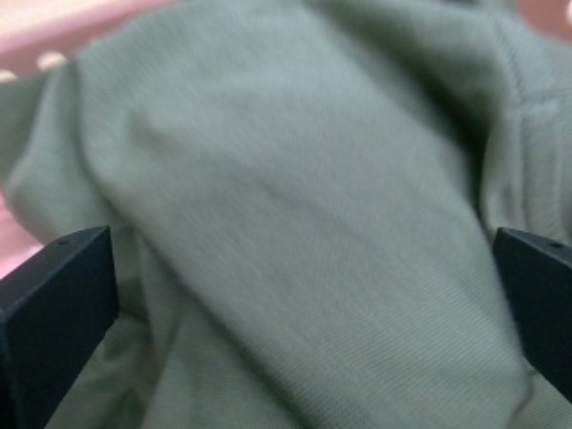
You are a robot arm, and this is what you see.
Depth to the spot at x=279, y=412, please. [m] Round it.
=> Estimated at 0.07 metres.
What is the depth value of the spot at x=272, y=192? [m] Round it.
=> Roughly 0.08 metres.
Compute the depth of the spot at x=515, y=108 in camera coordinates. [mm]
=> Roughly 87 millimetres from the viewpoint.
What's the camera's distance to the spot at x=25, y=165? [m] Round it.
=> Somewhere near 0.09 metres.
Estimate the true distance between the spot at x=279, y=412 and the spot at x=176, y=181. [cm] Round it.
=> About 5 centimetres.
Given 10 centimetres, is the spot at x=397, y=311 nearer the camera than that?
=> Yes
